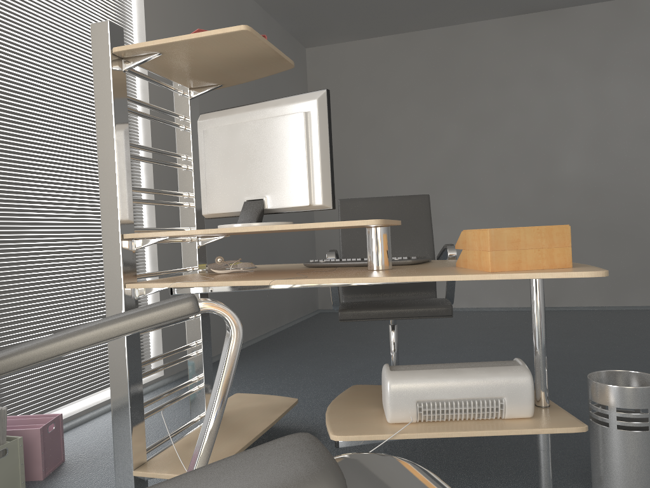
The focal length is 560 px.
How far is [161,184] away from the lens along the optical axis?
11.5 feet

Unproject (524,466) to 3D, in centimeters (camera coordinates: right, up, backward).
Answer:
(71, -79, -200)

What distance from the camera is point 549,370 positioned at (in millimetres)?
3300

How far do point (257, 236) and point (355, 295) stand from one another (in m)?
2.13

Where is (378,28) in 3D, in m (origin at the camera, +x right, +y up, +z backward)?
(0.55, 2.25, -5.87)

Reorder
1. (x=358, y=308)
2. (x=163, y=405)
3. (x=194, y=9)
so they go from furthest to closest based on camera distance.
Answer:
1. (x=194, y=9)
2. (x=358, y=308)
3. (x=163, y=405)

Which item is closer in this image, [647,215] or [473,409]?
[473,409]

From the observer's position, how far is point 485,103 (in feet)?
19.1

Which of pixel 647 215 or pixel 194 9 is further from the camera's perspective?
pixel 647 215

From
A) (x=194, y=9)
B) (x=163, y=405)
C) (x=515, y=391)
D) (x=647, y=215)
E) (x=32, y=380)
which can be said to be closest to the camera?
(x=515, y=391)

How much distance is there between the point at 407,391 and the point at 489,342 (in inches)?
108

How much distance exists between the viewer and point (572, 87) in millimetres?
5567

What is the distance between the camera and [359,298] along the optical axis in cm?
290

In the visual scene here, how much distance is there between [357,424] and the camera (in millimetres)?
1690

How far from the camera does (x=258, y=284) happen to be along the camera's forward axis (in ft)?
5.37

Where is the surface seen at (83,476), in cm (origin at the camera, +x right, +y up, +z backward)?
(-90, -87, -211)

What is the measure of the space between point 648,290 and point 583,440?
385 cm

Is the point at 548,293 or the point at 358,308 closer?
the point at 358,308

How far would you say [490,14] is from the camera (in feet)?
18.6

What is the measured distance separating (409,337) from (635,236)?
8.53ft

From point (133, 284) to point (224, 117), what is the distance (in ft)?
2.07

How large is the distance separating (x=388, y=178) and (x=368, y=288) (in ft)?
11.2

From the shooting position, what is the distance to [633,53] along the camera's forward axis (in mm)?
5401
